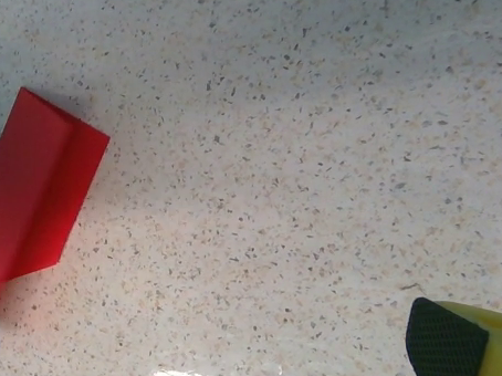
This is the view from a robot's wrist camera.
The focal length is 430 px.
Please say if the paper plane @ <29, 204> is on the left or right of the tool.

left

How far ahead along the tool axis is the paper plane @ <29, 204> from the TCP? Round it.

0.16 m

